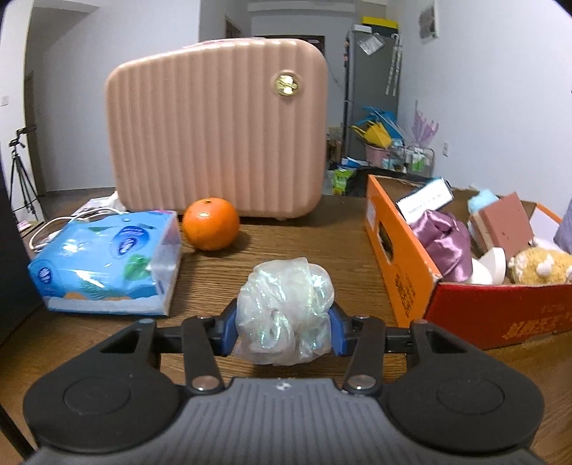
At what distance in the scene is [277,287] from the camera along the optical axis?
13.3 cm

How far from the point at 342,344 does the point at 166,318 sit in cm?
15.6

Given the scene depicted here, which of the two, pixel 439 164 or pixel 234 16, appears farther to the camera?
pixel 234 16

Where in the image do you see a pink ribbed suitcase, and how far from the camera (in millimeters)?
(218, 132), 291 millimeters

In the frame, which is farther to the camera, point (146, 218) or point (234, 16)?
point (234, 16)

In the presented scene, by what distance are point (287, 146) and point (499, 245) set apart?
0.274 meters

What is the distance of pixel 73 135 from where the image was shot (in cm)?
234.3

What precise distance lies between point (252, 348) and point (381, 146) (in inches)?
95.60

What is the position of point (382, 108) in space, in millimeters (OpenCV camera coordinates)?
(1041, -1394, 2466)

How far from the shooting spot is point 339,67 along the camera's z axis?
3.672 metres

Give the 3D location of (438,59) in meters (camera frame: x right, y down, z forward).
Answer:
(1.124, -1.312, 1.382)

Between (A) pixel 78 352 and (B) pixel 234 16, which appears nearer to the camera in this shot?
(A) pixel 78 352

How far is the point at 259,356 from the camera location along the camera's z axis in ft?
0.404

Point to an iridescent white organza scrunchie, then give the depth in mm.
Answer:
[286, 304], 128 mm

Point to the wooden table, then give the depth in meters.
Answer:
(304, 243), 0.311 meters

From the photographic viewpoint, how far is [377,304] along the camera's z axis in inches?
8.64

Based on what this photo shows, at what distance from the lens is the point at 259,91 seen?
265 mm

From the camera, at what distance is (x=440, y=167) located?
1.582 meters

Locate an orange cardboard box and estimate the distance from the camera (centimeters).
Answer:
[400, 272], 19.6 centimeters

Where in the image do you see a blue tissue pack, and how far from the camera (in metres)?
[107, 261], 0.179 metres

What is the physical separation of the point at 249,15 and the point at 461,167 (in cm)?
407.1

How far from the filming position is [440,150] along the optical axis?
1.576 m
